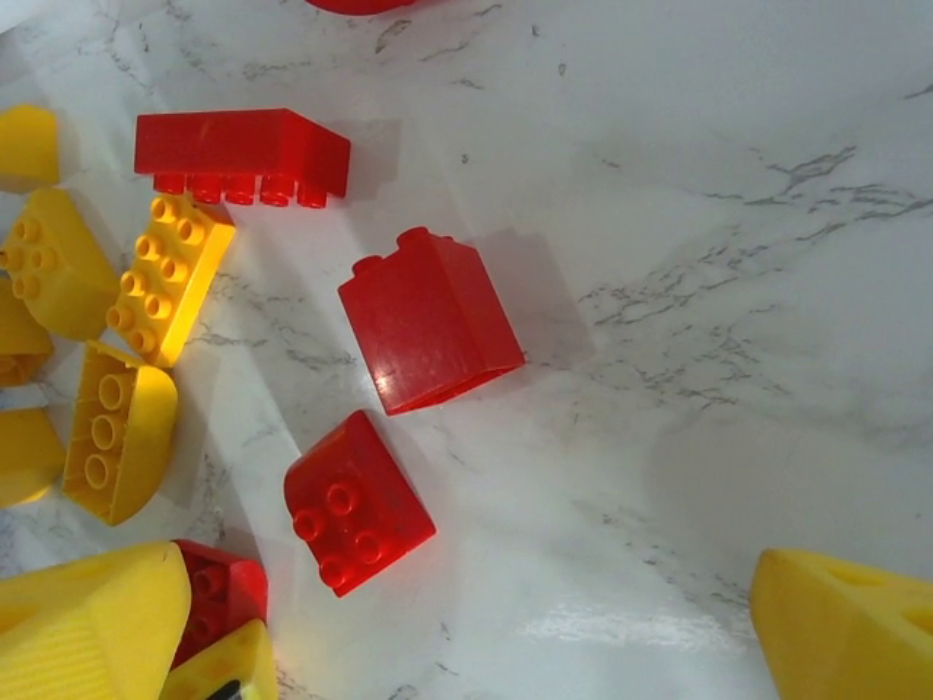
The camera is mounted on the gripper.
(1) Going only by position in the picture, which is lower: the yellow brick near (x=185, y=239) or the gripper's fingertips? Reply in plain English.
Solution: The gripper's fingertips are lower in the picture.
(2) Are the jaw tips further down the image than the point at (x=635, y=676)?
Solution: No.
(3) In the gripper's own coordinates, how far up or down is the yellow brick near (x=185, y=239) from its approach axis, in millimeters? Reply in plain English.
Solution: The TCP, moving up or down in gripper coordinates to center on the yellow brick near (x=185, y=239), needs to go 24 millimetres up.
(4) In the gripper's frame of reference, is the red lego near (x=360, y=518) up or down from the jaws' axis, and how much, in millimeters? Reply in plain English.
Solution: The up/down offset of the red lego near (x=360, y=518) from the tool axis, in the tool frame, is 42 millimetres down.
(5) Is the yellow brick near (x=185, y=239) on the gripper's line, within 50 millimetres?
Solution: no
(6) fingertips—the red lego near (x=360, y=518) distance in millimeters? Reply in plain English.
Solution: The Euclidean distance from the gripper fingertips to the red lego near (x=360, y=518) is 82 millimetres.
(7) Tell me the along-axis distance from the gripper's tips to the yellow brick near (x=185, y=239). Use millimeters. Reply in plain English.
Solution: Along the tool axis, the yellow brick near (x=185, y=239) sits beyond the tool tip by 132 millimetres.
